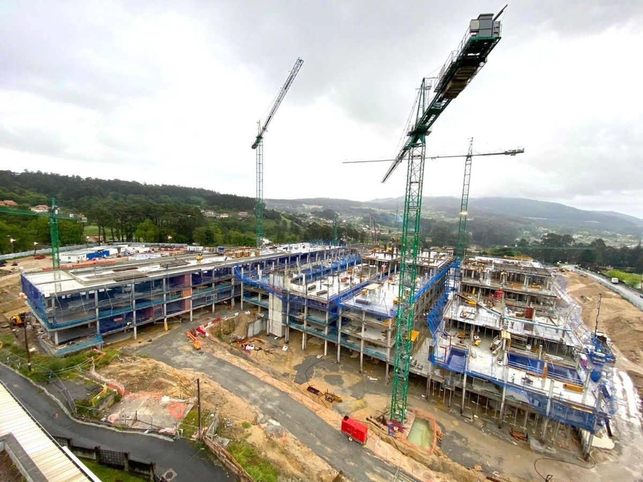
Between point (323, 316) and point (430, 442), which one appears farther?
point (323, 316)

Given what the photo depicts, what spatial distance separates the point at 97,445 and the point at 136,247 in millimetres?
71178

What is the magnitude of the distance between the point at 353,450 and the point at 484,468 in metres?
10.9

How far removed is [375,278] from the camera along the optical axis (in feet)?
163

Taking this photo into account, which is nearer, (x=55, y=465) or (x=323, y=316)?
(x=55, y=465)

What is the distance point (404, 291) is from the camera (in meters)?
27.1

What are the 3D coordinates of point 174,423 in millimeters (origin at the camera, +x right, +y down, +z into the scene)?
(-11093, 13760, 20297)

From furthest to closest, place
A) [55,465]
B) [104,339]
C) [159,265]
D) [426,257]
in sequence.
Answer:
[426,257]
[159,265]
[104,339]
[55,465]

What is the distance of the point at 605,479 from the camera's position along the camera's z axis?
2111 centimetres

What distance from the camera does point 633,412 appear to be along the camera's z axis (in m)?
29.1

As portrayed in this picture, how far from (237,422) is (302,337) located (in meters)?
20.8

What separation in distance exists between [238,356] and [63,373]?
1628cm

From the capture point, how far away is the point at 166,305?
40.9 meters

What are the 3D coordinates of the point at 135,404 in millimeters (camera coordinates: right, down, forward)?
(-15297, 13404, 22109)

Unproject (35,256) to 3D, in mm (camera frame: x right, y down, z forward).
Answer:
(-69508, 3843, 65438)

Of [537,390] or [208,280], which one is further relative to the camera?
[208,280]

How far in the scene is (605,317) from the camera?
176 feet

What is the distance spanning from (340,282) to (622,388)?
37.6 metres

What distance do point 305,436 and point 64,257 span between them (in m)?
68.9

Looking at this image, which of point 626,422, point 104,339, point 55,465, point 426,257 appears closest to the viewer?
point 55,465

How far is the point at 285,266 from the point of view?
60.3 m

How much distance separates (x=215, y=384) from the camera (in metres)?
26.5

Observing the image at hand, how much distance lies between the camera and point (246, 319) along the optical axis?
4272cm
